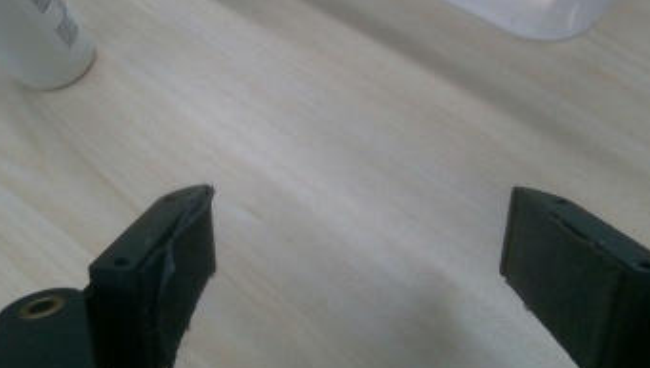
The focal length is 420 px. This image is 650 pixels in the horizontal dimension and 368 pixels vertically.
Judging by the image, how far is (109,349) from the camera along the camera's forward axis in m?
0.07

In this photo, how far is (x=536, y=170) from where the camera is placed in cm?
14.5

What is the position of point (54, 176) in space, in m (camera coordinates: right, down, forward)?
(-0.094, -0.003, 0.142)

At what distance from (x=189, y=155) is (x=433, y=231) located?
0.09 m

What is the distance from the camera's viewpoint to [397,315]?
126 millimetres

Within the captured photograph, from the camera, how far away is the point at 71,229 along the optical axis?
135 millimetres

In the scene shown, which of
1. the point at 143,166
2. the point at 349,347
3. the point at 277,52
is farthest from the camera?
the point at 277,52

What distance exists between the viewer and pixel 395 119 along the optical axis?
0.15 m

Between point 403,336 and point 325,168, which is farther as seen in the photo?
point 325,168

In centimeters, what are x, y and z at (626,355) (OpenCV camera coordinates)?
(4.8, 2.7, 6.7)

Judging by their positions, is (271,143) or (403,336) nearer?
(403,336)

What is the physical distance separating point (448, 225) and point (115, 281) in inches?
4.11

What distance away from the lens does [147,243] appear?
0.225 ft

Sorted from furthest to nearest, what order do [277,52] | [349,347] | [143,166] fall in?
[277,52], [143,166], [349,347]

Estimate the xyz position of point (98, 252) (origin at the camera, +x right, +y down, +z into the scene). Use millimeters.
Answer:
(-73, 22, 132)

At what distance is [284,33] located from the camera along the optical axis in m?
0.17

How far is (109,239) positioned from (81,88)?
64 millimetres

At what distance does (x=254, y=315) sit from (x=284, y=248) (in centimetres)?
2.2

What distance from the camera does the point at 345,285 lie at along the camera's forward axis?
12.9 centimetres

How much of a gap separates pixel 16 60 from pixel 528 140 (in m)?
0.18

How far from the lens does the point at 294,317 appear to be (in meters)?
0.12
